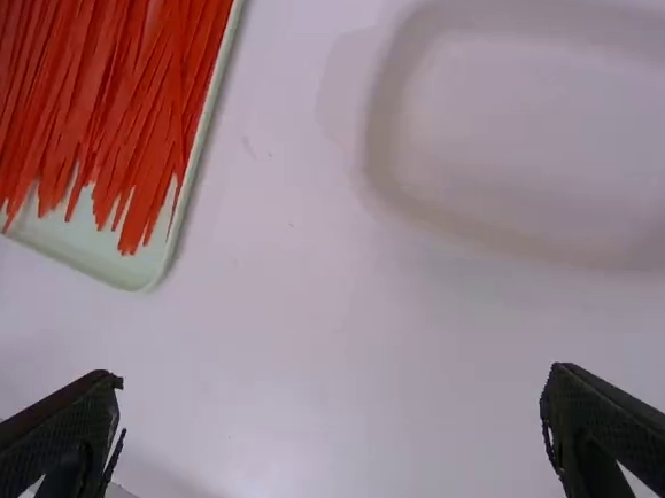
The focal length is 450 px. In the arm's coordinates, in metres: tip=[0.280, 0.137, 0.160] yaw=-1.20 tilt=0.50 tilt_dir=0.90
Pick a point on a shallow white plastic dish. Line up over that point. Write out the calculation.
Shallow white plastic dish: pixel (74, 242)
Where the gripper would land: (417, 276)
Offset right in the image ≈ -0.263 m
Offset up in the image ≈ 0.020 m
Image right, in the arm's axes = (cos(yaw), sin(yaw)) = (cos(-1.20), sin(-1.20)) = (0.362, -0.932)
Image up, in the arm's axes = (-sin(yaw), cos(yaw)) = (0.932, 0.362)
Move = offset right × image right + offset up × image up = -0.263 × (0.362, -0.932) + 0.020 × (0.932, 0.362) = (-0.077, 0.252) m
Goal = tip + move = (0.280, 0.137) + (-0.077, 0.252) = (0.203, 0.389) m
Length of the move = √((-0.077)² + 0.252²) = 0.264 m
Lined up to begin with (within 0.02 m)? 0.264 ≥ 0.02, so no
